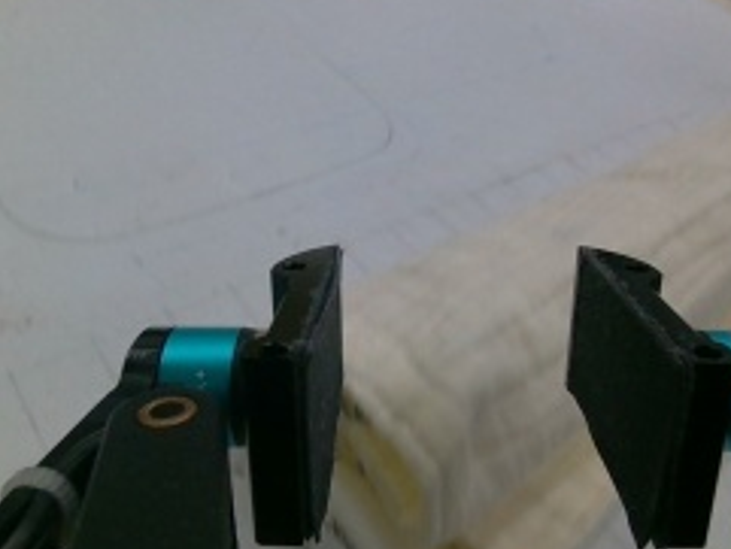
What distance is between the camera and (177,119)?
0.783 feet

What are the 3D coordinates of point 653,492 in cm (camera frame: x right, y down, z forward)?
(3.2, 2.4, 7.1)

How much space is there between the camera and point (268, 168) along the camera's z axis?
229mm

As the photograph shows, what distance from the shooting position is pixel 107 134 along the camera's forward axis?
8.88 inches

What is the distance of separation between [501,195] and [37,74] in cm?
17.6

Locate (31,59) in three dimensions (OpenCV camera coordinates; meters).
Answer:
(-0.124, -0.081, 0.249)

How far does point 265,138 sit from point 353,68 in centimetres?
7.0

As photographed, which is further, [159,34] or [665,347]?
[159,34]

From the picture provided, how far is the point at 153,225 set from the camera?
0.20 metres

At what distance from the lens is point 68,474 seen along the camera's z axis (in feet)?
0.22

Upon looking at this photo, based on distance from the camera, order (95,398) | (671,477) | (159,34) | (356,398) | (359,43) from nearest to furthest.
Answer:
1. (671,477)
2. (356,398)
3. (95,398)
4. (159,34)
5. (359,43)

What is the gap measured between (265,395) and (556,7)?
382mm

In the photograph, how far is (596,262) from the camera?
0.09 metres

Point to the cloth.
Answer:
[498,332]

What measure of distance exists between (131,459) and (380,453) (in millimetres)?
55

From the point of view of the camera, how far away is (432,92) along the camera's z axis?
287 mm

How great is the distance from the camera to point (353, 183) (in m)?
0.23

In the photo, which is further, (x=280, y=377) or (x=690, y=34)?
(x=690, y=34)
